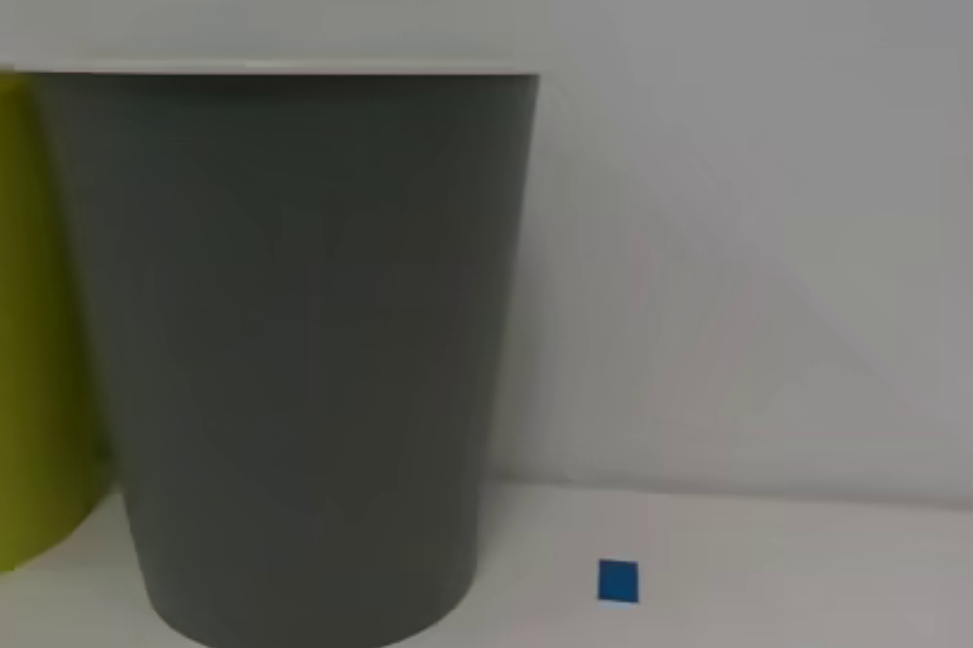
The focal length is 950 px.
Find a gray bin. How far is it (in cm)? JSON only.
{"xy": [295, 345], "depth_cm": 33.2}
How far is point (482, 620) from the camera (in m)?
0.418
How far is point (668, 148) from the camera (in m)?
0.481
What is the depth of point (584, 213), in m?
0.500
